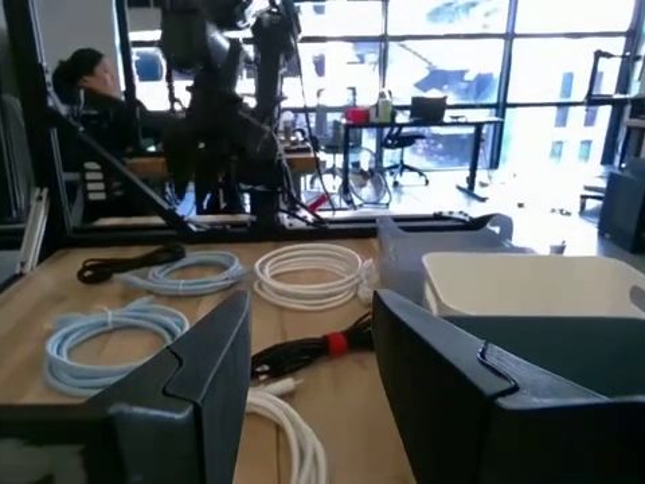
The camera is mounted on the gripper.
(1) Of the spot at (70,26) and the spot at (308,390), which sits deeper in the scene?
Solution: the spot at (70,26)
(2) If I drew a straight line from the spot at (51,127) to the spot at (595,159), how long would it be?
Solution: 4.9 m
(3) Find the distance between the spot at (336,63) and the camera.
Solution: 4.1 m
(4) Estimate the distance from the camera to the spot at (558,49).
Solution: 4.2 m
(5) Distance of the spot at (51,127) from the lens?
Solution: 0.7 m
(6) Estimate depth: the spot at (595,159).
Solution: 4.5 m
